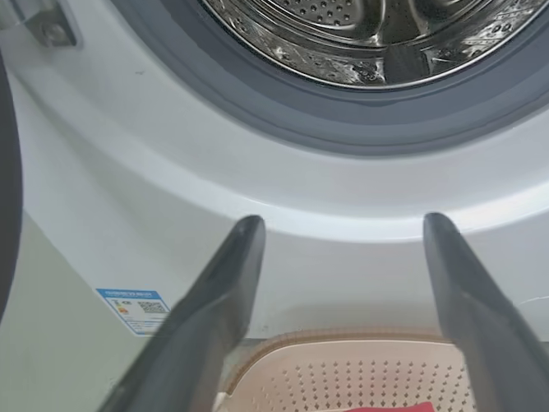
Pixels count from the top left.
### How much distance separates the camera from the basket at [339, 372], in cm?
40.1 cm.

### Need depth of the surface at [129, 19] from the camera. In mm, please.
259 mm.

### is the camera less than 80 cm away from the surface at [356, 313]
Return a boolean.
True

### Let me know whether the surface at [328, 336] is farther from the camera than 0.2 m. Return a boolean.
True

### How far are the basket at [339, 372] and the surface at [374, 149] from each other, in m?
0.235 m.

